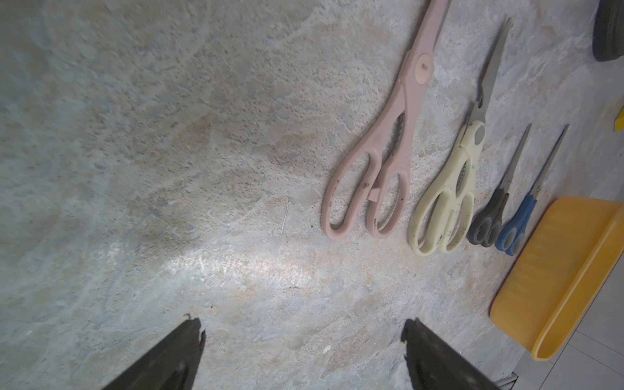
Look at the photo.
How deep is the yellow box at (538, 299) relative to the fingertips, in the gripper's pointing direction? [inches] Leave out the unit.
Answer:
5.8
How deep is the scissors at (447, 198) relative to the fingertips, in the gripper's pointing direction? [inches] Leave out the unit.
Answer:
4.6
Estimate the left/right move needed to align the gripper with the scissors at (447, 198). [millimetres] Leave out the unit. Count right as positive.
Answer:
131
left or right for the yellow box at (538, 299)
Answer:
right
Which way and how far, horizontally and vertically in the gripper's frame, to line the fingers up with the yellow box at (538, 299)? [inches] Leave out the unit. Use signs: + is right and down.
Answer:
12.6, 6.1
